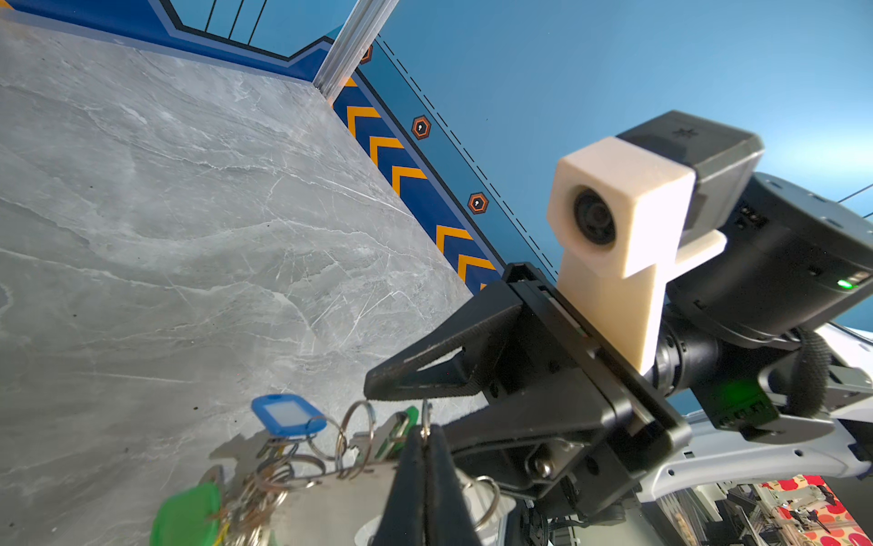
Estimate how far from the lens the blue tag seen at column 288, row 415 is.

14.2 centimeters.

Along its longest axis, how long is the blue tag seen at column 288, row 415?

3.0 centimeters.

